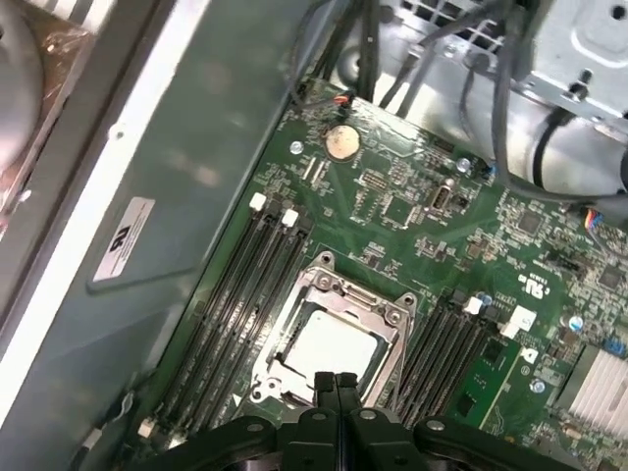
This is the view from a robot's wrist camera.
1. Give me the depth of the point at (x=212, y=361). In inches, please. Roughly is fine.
9 inches.
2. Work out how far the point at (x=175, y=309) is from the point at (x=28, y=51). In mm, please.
192 millimeters.
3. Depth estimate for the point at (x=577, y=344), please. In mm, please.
232 millimeters.
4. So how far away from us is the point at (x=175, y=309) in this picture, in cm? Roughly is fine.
23 centimeters.
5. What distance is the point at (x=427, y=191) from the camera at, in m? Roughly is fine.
0.23 meters.
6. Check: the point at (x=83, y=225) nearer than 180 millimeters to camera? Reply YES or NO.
YES.
